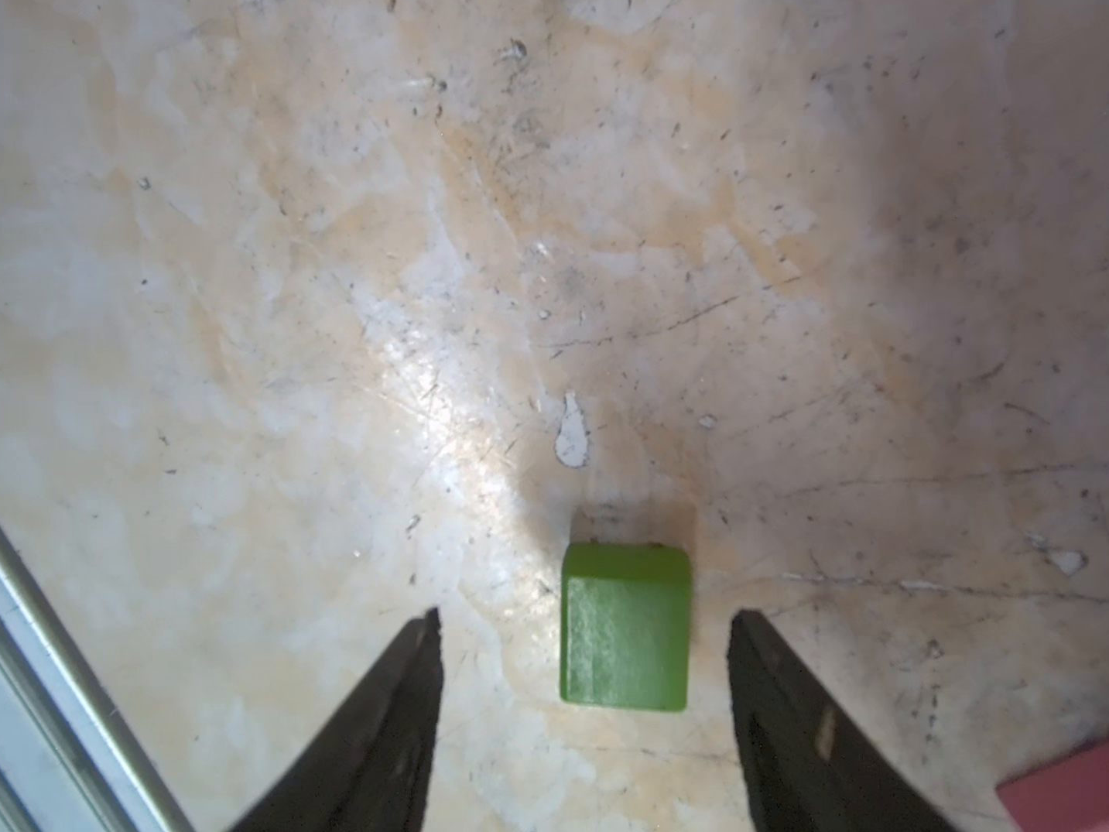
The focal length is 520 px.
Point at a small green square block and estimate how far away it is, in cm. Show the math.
Pixel: (628, 587)
Endpoints: (561, 624), (689, 629)
Size in pixels = √((689 − 561)² + (629 − 624)²) = 128 px
Real size ≈ 2.9 cm
Distance = focal length × real size / size in pixels = 520 × 2.9 / 128 = 11.8 cm
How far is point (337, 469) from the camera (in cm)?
13.8
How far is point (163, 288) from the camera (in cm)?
13.7
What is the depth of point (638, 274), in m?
0.125
